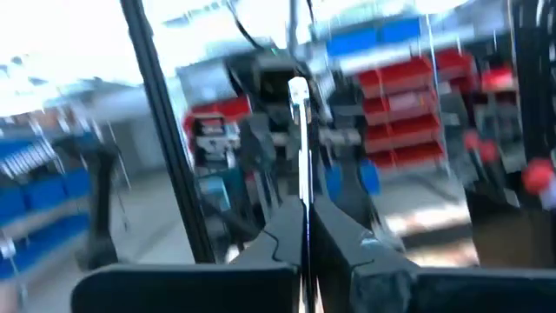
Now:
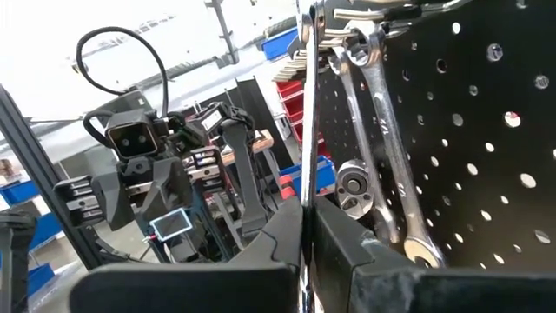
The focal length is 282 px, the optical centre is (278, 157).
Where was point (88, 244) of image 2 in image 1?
[187, 189]
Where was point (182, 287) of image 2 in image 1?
on the gripper
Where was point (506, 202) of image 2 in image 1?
out of view
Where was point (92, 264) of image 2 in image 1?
[185, 205]
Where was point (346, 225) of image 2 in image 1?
on the gripper
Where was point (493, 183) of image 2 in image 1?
out of view
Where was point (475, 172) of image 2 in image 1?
out of view
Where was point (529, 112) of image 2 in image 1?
moved
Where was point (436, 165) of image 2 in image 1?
out of view
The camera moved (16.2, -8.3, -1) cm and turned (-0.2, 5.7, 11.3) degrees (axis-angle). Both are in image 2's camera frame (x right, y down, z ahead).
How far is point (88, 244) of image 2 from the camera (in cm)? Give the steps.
In image 1: (187, 189)
Lens distortion: small
Without the rotation = (187, 189) rotated by (0.2, -5.7, -11.3) degrees = (164, 210)
Parallax in x = 164 - 88 = 76 px
Pixels from centre = 164 - 278 = -114 px
Depth = (focal length × move right - pixels from centre × move ahead) / parallax = (282 × 16.2 - (-114) × (-1)) / 76 = (4568.4 - 114) / 76 = 4454.4 / 76 = 58.6 cm
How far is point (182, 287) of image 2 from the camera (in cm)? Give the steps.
In image 1: it moves with the camera, so can't triangulate
Estimated depth ≈ 3.5 cm
